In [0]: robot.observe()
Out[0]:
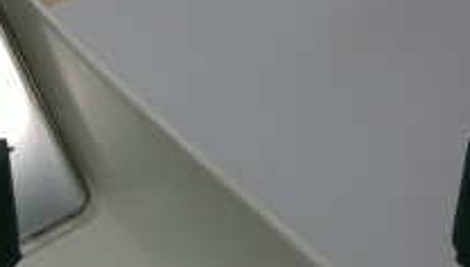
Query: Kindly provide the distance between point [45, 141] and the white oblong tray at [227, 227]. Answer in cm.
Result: 12.6 cm.
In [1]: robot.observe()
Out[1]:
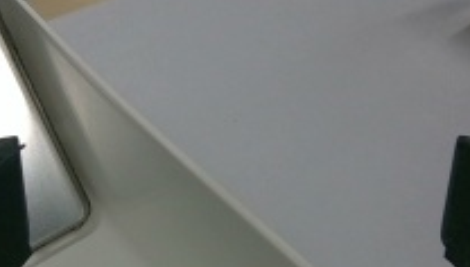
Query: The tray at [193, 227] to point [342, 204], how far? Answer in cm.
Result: 12.8 cm.
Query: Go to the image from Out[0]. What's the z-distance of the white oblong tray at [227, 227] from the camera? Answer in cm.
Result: 14.6 cm.
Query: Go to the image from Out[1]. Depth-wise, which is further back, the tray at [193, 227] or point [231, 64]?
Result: Point [231, 64].
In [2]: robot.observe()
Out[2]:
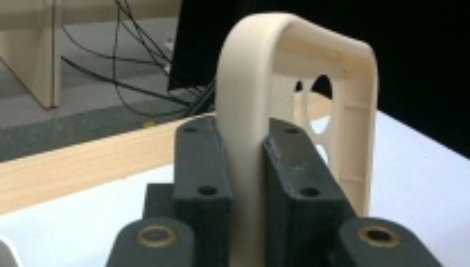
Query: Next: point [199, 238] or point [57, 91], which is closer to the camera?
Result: Point [199, 238].
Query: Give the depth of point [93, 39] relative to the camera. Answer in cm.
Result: 235.5 cm.
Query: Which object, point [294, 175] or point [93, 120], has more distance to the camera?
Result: Point [93, 120].
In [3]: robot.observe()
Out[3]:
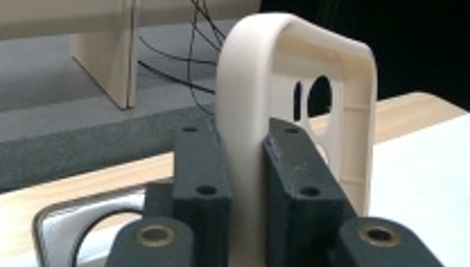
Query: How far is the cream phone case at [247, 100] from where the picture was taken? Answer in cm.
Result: 9.9 cm.
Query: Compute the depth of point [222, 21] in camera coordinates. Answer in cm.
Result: 188.6 cm.
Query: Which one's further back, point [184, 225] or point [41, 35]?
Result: Point [41, 35].
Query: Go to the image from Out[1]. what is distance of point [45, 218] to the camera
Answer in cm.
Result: 22.9 cm.
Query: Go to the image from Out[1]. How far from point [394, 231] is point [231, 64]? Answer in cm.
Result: 17.2 cm.
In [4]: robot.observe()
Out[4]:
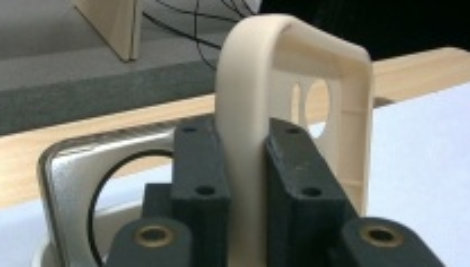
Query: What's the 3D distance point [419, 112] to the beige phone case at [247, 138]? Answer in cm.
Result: 42.2 cm.
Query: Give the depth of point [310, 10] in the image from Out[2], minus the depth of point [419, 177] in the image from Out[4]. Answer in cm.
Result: 100.0 cm.
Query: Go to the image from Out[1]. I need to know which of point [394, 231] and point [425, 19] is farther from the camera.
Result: Point [425, 19].
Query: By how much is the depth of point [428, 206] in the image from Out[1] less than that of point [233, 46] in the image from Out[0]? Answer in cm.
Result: 9.6 cm.
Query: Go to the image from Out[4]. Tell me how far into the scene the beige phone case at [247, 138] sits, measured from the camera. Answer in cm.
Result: 9.8 cm.
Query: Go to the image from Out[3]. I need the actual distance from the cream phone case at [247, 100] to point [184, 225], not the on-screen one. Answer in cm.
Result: 3.4 cm.
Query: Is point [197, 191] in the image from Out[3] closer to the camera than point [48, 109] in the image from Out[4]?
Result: Yes.
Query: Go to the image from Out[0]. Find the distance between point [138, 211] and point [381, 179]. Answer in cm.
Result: 13.9 cm.
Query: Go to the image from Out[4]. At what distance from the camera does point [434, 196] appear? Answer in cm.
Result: 38.2 cm.
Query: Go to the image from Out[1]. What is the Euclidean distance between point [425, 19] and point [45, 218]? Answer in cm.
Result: 35.1 cm.
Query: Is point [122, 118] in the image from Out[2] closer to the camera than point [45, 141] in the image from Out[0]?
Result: No.
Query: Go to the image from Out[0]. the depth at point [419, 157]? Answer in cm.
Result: 29.0 cm.
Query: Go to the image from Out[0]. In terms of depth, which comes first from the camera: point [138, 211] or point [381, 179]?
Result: Point [138, 211].
